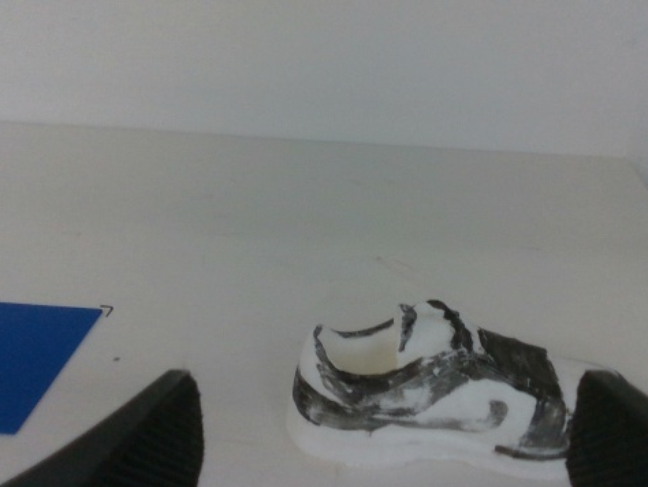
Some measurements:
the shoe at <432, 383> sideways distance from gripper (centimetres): right: 2.6
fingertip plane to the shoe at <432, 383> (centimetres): 12.5
